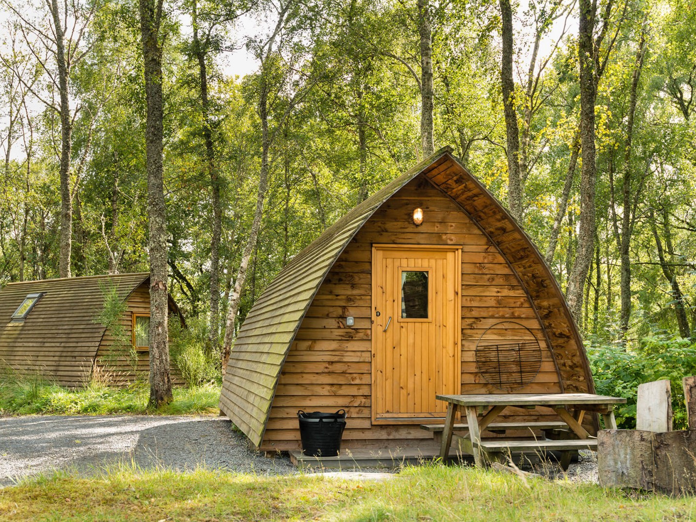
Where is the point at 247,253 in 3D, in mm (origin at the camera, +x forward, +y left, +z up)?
(16182, 2756, 215)

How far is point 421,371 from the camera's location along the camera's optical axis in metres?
7.35

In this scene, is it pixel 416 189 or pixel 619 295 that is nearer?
pixel 416 189

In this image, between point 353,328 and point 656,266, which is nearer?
point 353,328

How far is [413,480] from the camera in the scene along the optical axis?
4.84m

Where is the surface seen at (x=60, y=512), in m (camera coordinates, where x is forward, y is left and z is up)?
(3.96, 1.94, -1.70)

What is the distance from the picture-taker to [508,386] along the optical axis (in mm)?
7451

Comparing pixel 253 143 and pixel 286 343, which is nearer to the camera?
pixel 286 343

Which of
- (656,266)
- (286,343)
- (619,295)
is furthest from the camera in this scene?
(619,295)

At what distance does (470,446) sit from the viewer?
628 cm

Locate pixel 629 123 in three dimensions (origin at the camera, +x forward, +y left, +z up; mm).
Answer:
(19835, -9265, 4541)

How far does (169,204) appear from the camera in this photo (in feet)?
81.2

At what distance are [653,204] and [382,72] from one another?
1217 centimetres

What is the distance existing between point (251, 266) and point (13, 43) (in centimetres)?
1291

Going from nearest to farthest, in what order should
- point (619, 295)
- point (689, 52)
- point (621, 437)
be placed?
point (621, 437) < point (689, 52) < point (619, 295)

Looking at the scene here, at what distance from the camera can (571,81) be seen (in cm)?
2259

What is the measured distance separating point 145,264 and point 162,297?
16435 mm

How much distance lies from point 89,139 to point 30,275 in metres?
16.8

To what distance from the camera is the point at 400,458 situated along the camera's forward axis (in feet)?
22.1

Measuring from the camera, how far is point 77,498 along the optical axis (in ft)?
14.2

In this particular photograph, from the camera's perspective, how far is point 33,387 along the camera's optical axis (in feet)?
40.6

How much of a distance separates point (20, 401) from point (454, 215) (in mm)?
9841

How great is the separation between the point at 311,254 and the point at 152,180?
387cm
